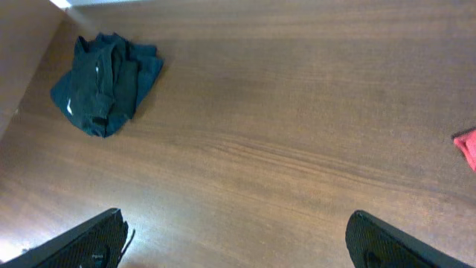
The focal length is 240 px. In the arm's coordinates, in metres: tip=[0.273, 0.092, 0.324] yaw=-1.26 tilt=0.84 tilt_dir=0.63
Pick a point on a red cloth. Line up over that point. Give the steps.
Red cloth: at (465, 141)
Going straight down, the gripper lands at: (304, 224)
Offset right in the picture ≈ 0.236 m
Offset up in the picture ≈ 0.112 m
Picture right, in the arm's axes = (cos(yaw), sin(yaw)) = (cos(-1.26), sin(-1.26)) = (0.306, -0.952)
Picture up, in the arm's axes = (-sin(yaw), cos(yaw)) = (0.952, 0.306)
Move = offset right * picture right + offset up * picture up = 0.236 * (0.306, -0.952) + 0.112 * (0.952, 0.306) = (0.179, -0.190) m
Goal = tip + move = (0.273, 0.092) + (0.179, -0.190) = (0.452, -0.098) m
Distance to move = sqrt(0.179^2 + (-0.190)^2) = 0.261 m
Lined up before the move (within 0.02 m)? 0.261 >= 0.02, so no
